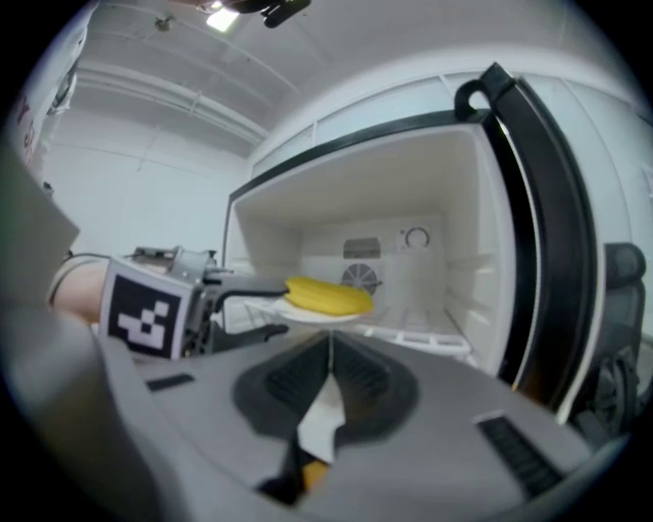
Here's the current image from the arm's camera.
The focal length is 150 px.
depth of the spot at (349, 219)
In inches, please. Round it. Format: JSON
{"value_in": 13}
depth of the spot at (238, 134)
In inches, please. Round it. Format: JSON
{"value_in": 59}
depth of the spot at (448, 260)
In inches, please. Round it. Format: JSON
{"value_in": 9}
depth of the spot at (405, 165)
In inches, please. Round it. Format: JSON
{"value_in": 6}
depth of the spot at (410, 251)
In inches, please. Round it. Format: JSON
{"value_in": 11}
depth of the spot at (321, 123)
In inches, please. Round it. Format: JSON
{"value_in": 43}
